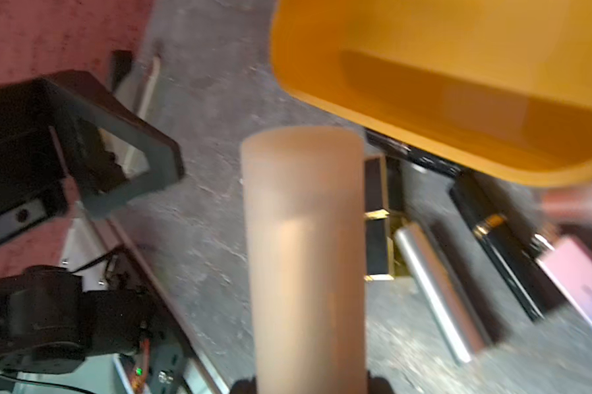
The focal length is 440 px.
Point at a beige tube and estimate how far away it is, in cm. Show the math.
Pixel: (300, 164)
Edges: (254, 343), (364, 342)
Apparent size = √((364 - 254)² + (343 - 342)²) = 110 px
True size ≈ 1.9 cm
Distance = focal length × true size / apparent size = 440 × 1.9 / 110 = 7.6 cm
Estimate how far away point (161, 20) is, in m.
0.623
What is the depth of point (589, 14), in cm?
23.4
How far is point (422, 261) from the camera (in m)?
0.259
